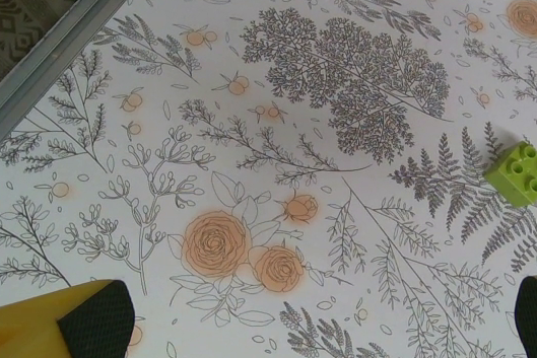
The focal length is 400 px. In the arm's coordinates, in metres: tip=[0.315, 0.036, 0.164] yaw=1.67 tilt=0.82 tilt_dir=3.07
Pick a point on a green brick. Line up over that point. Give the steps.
Green brick: pixel (520, 173)
Going straight down, the gripper lands at: (277, 296)
Gap right in the picture ≈ 0.156 m
Gap up in the picture ≈ 0.074 m
Picture right, in the arm's axes = (cos(yaw), sin(yaw)) = (cos(1.67), sin(1.67)) = (-0.099, 0.995)
Picture up, in the arm's axes = (-sin(yaw), cos(yaw)) = (-0.995, -0.099)
Move = gap right × picture right + gap up × picture up = 0.156 × (-0.099, 0.995) + 0.074 × (-0.995, -0.099) = (-0.089, 0.148) m
Target = tip + move = (0.315, 0.036) + (-0.089, 0.148) = (0.226, 0.184) m
Distance to move = √((-0.089)² + 0.148²) = 0.173 m
Already lined up (within 0.02 m)? 0.173 ≥ 0.02, so no
